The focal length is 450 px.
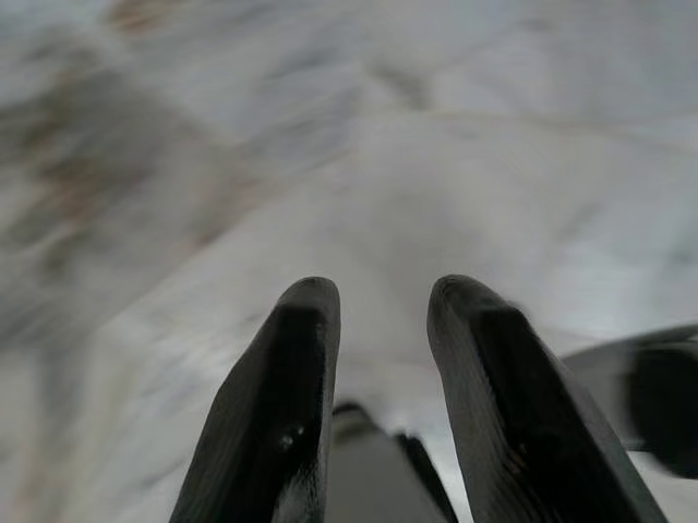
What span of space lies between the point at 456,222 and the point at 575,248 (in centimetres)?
22.7

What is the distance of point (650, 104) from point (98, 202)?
1.08 metres

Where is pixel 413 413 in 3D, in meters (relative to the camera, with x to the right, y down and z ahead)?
(0.103, 0.258, 0.755)

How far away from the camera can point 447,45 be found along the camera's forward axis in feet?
2.76

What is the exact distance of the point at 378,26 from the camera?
842mm

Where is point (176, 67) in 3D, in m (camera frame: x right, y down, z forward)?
(-0.342, -0.378, 0.849)

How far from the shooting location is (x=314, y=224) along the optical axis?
0.82m

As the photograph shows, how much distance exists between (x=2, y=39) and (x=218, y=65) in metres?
0.42

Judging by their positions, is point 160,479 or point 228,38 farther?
point 228,38

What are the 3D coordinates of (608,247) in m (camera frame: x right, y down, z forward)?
(0.476, -0.027, 0.824)

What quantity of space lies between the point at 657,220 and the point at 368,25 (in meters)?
0.66

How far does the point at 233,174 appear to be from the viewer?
84.1 cm

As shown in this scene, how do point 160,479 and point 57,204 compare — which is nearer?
point 160,479

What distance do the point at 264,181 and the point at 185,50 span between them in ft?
0.99

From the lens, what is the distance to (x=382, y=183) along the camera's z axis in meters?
0.82

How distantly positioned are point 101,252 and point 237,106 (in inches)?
14.98

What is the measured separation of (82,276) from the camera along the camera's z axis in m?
0.84

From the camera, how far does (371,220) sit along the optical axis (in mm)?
818

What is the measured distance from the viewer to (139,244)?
842 mm

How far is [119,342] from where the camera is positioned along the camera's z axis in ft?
2.67
